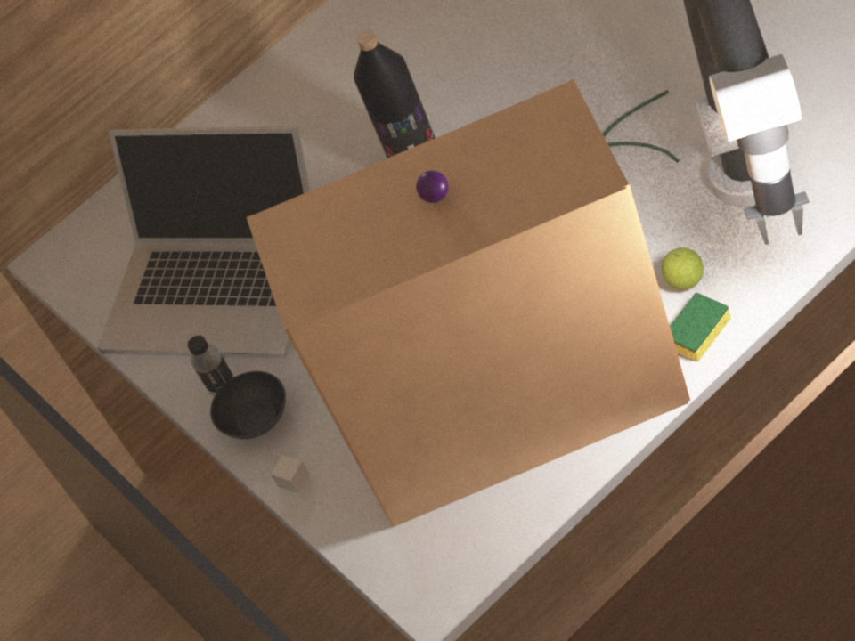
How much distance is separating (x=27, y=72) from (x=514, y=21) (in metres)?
0.85

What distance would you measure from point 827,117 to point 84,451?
1285mm

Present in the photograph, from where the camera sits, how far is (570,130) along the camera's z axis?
8.580 feet

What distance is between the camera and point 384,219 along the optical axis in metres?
2.61

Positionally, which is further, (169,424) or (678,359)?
(169,424)

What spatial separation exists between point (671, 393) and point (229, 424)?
2.306 ft

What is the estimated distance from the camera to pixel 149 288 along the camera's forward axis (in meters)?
3.32

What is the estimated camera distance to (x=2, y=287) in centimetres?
443.2

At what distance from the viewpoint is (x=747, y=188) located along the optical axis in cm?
307.8

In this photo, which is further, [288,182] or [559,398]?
[288,182]

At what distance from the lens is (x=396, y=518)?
2.91 meters

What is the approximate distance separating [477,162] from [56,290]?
105.1 centimetres

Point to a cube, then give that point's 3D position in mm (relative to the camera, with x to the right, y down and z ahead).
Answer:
(289, 474), at (-207, 232, 2981)

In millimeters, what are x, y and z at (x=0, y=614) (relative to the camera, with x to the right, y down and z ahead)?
(-841, 580, 3895)

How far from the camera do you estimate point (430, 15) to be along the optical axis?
11.652 ft

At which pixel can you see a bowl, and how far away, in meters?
[248,405], 3.123 meters

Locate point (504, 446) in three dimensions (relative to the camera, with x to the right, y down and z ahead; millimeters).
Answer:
(111, 182, 2855)

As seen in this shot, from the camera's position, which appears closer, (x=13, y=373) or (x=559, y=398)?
(x=559, y=398)

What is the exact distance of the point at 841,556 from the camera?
2.85 metres
